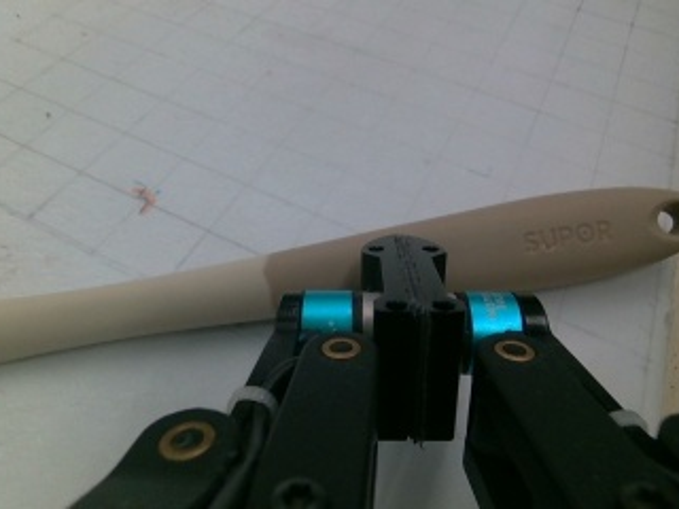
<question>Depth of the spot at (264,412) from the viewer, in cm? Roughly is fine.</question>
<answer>Its depth is about 6 cm.</answer>
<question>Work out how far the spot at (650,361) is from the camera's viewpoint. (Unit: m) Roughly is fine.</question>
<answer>0.11 m or so.</answer>
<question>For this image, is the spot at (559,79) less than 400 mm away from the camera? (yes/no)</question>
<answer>yes</answer>
